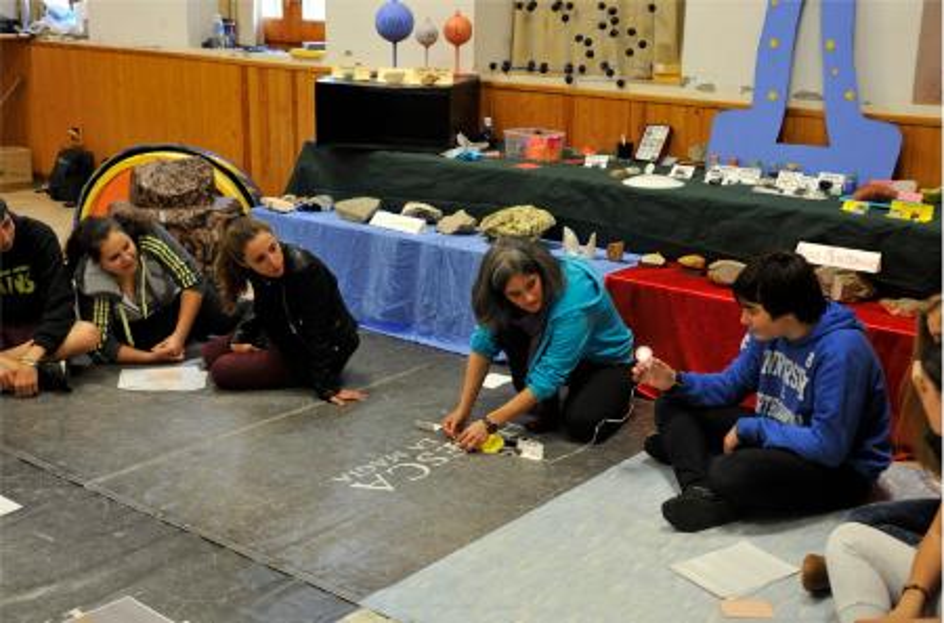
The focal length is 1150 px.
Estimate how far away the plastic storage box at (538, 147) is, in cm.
485.2
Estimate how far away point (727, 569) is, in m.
2.553
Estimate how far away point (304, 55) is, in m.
5.977
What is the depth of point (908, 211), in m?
3.711
